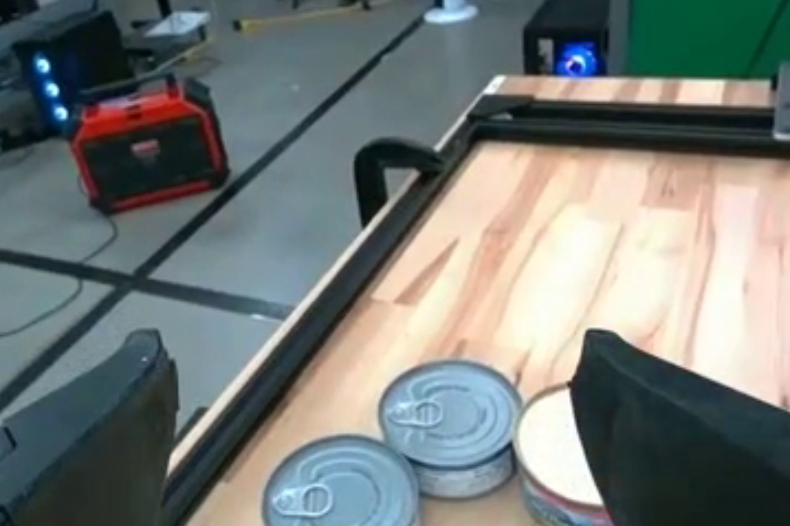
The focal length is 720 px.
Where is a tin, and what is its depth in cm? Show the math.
Position in the image: (342, 485)
Endpoints: (262, 518), (419, 518)
Apparent size = 419 − 262 = 157 px
Physical size ≈ 8.5 cm
Depth = focal length × physical size / apparent size = 720 × 8.5 / 157 = 39.0 cm
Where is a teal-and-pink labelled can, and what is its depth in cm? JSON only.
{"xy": [562, 500], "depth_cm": 36.1}
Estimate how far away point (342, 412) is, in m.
0.495
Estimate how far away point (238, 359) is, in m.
1.884
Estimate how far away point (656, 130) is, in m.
0.725
